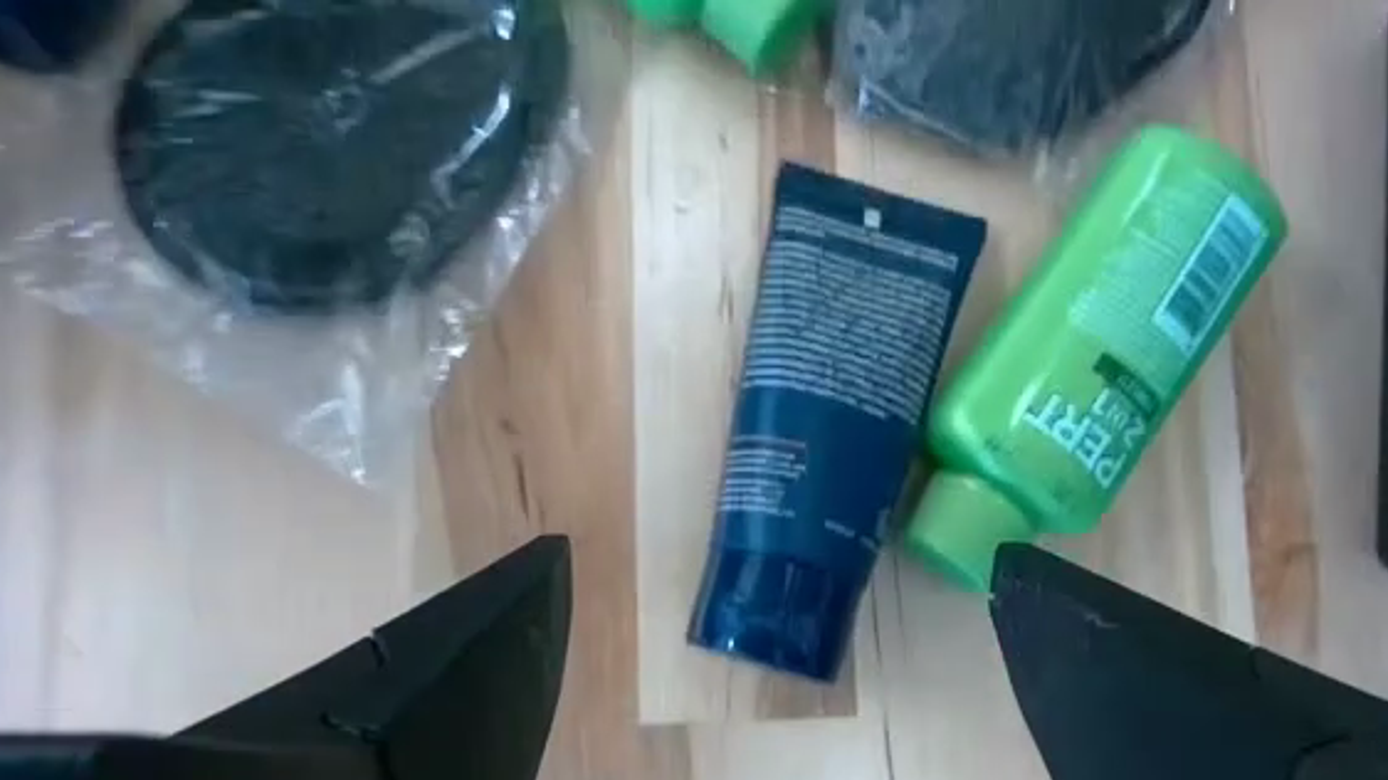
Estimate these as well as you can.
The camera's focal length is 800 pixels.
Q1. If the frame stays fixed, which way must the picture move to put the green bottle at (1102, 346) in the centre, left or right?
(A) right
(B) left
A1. (B) left

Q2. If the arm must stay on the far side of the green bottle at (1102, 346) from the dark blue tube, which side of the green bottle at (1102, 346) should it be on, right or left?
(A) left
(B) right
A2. (B) right

